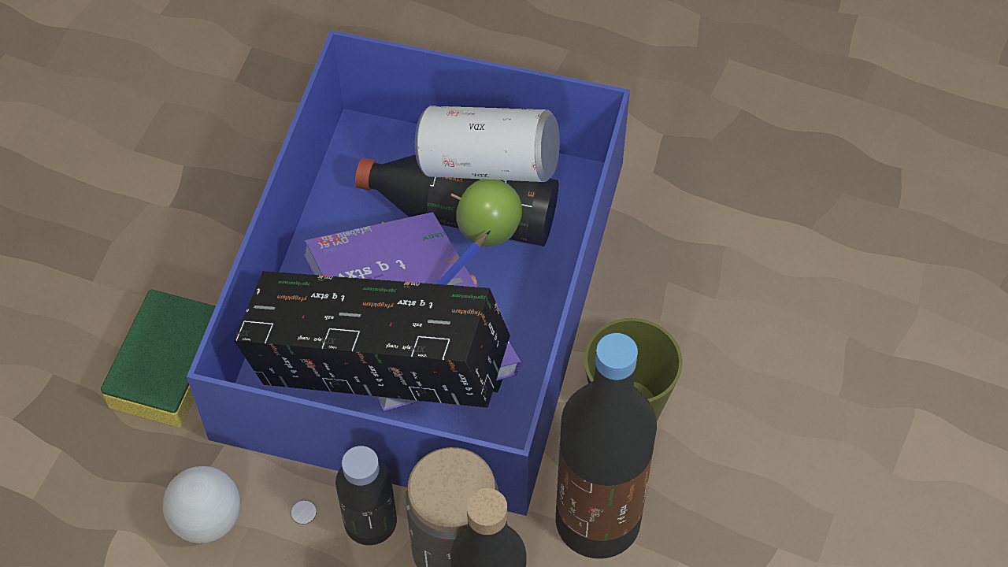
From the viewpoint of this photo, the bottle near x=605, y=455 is 4.1 feet away.
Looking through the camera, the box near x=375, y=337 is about 4.4 feet away.
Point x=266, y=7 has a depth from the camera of 5.8 feet.
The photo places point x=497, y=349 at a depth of 4.5 feet.
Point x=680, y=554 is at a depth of 4.7 feet.
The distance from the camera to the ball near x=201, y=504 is 4.5 feet.
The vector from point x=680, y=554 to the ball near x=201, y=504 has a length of 1.4 feet.
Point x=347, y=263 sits 4.9 feet from the camera.
